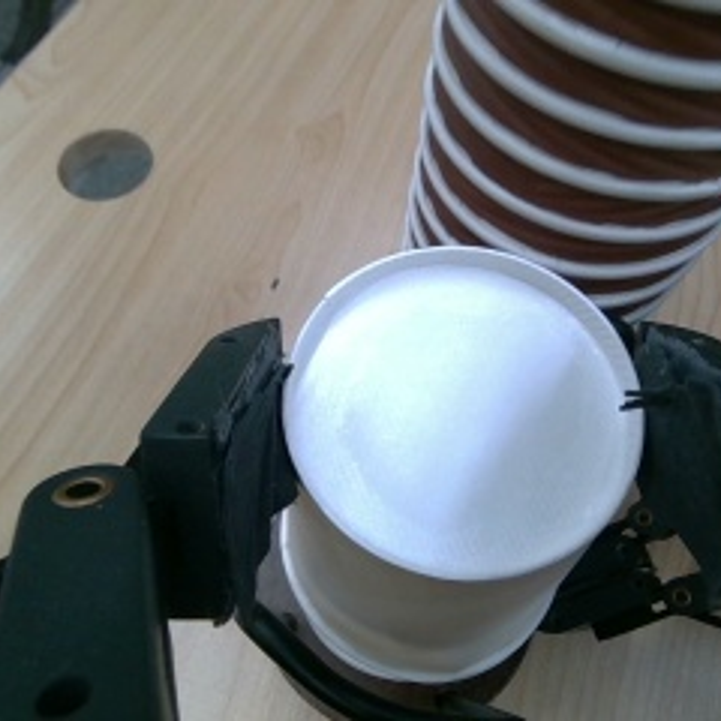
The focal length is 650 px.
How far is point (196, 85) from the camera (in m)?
0.376
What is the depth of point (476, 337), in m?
0.100
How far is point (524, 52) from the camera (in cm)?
12.7
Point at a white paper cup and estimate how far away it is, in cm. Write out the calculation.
Pixel: (461, 434)
Edges: (295, 465), (635, 465)
Size in the image = 635 - 295 = 340 px
Real size: about 4.7 cm
Distance = focal length * real size / size in the image = 650 * 4.7 / 340 = 9.0 cm
